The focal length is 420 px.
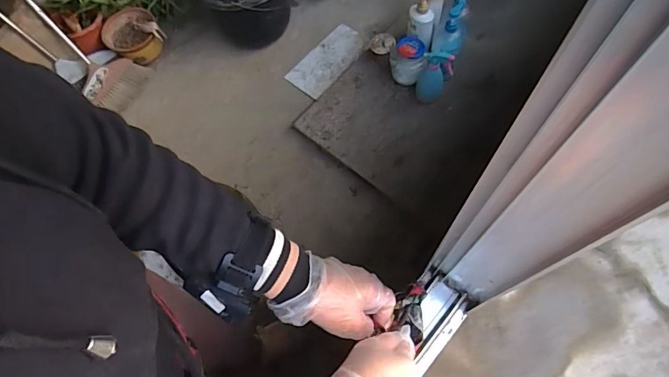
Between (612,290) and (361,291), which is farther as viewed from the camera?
(612,290)

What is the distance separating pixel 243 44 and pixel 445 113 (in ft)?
2.50

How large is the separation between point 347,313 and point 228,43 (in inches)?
53.74

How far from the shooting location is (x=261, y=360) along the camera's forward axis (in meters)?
1.06

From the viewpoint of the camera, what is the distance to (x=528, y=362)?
1.11 meters

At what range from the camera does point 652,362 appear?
109.3cm

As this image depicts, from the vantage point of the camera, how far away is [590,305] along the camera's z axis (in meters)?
1.15

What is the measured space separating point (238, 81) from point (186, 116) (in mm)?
218

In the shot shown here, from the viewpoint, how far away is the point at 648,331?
1.12 m

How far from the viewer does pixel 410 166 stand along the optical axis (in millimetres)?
1283

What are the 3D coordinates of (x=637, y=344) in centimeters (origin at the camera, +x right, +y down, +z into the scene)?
(79.5, 41.0, 110.5)

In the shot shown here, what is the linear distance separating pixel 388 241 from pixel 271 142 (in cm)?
49.0

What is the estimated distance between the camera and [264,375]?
40.75 inches

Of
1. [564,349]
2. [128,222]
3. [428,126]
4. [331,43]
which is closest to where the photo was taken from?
[128,222]

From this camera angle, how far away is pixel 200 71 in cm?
152.7

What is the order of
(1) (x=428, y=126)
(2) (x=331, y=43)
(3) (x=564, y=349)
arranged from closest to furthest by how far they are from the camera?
1. (3) (x=564, y=349)
2. (1) (x=428, y=126)
3. (2) (x=331, y=43)

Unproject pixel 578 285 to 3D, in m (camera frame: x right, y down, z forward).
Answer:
(0.675, 0.267, 1.167)

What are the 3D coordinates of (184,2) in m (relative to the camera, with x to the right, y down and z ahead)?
(-0.527, -0.653, 1.482)

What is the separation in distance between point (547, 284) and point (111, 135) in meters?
1.20

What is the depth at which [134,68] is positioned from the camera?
1435 millimetres

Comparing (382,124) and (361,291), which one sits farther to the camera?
(382,124)

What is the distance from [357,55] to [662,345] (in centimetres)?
119.6

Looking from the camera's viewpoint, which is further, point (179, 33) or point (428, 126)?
point (179, 33)
